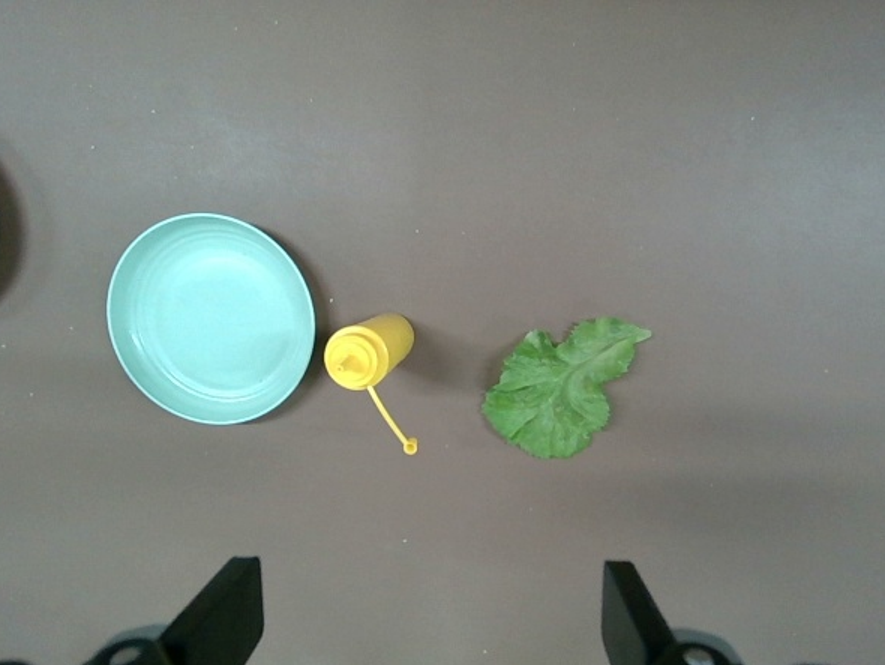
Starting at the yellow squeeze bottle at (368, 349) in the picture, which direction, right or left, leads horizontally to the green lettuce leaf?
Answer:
right
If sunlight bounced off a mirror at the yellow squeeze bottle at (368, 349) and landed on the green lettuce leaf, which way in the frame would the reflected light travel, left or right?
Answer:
right
